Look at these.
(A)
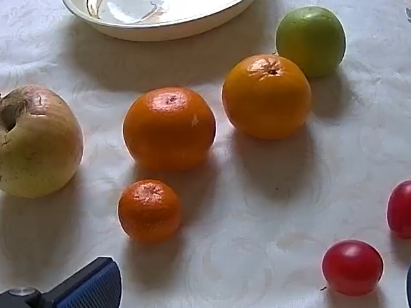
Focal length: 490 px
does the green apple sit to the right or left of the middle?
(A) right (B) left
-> A
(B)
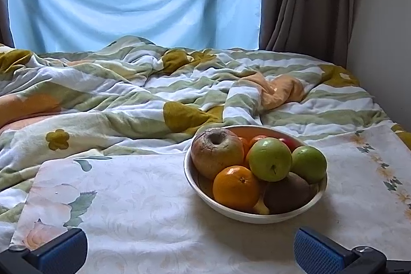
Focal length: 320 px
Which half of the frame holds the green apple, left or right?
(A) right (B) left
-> A
